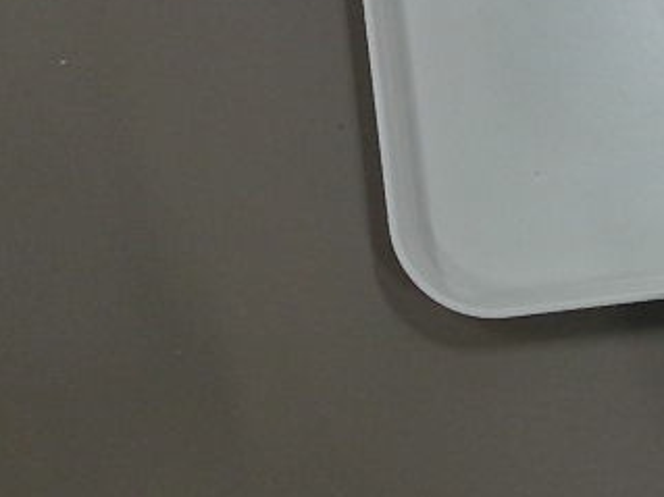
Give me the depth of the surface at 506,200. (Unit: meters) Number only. 0.335
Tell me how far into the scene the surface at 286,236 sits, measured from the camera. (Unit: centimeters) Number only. 33.4
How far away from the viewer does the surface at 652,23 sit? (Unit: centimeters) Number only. 35.0
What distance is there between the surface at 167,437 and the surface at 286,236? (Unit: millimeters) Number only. 76
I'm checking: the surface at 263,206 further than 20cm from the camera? Yes
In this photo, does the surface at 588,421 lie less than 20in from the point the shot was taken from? Yes
